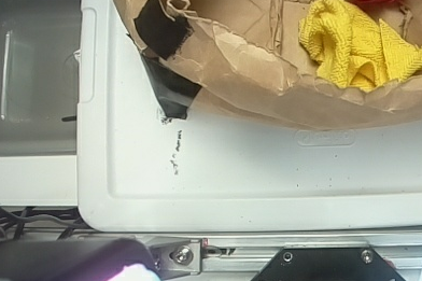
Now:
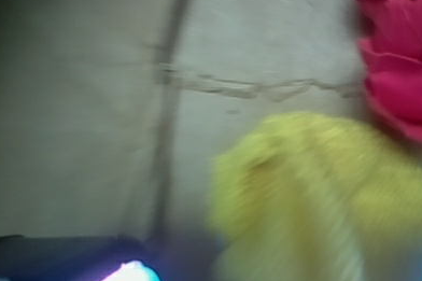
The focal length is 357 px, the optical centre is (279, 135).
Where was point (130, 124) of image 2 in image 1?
[267, 12]
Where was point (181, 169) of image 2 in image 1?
[285, 27]
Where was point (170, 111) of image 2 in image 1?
[281, 8]
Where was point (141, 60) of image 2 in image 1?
out of view
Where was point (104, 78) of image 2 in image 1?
out of view
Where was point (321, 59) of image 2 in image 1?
out of view
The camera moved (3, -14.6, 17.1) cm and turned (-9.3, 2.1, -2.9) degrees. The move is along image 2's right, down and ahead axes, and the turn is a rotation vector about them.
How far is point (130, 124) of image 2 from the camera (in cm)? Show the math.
Same point in image 1: (267, 12)
Lens distortion: small
Without the rotation = (267, 12) rotated by (9.3, -2.1, 2.9) degrees = (261, -58)
Parallax in y = -58 − 124 = -182 px
Pixels from centre = -58 − 135 = -193 px
Depth = (focal length × move down − pixels from centre × move ahead) / parallax = (357 × (-14.6) − (-193) × 17.1) / (-182) = (-5212.2 − (-3300.3)) / (-182) = -1911.9 / (-182) = 10.5 cm
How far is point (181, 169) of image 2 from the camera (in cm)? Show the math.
Same point in image 1: (285, 27)
Lens distortion: small
Without the rotation = (285, 27) rotated by (9.3, -2.1, 2.9) degrees = (279, -40)
Parallax in y = -40 − 169 = -209 px
Pixels from centre = -40 − 135 = -175 px
Depth = (focal length × move down − pixels from centre × move ahead) / parallax = (357 × (-14.6) − (-175) × 17.1) / (-209) = (-5212.2 − (-2992.5)) / (-209) = -2219.7 / (-209) = 10.6 cm
